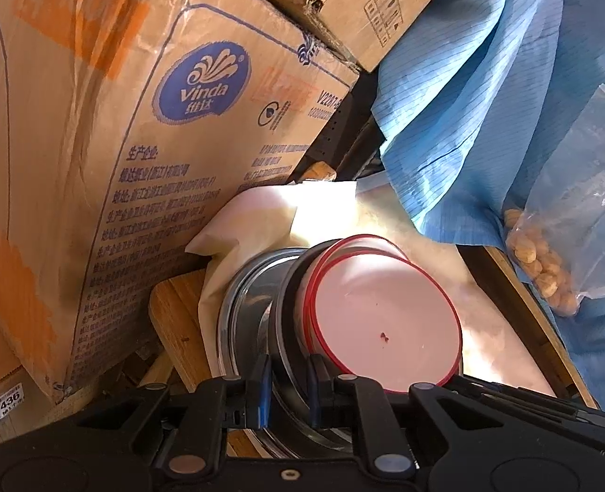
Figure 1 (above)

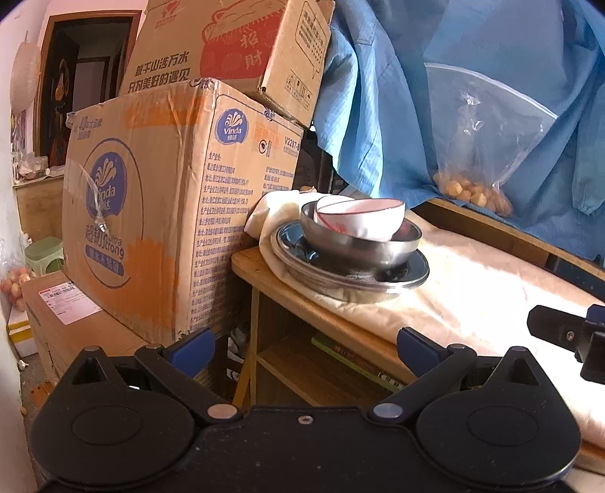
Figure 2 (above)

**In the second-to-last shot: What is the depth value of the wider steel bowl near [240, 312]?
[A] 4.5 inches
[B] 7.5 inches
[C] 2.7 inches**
B

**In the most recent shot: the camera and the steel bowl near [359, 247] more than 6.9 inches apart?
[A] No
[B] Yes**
B

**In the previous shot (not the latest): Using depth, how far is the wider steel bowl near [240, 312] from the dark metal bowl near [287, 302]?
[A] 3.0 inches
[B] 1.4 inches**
B

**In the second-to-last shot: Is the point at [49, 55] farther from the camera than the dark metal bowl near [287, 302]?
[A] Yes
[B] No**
B

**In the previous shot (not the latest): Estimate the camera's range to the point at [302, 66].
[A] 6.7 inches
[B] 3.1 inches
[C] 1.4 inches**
A

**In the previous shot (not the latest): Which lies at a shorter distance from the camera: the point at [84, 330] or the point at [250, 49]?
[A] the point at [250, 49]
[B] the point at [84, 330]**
A

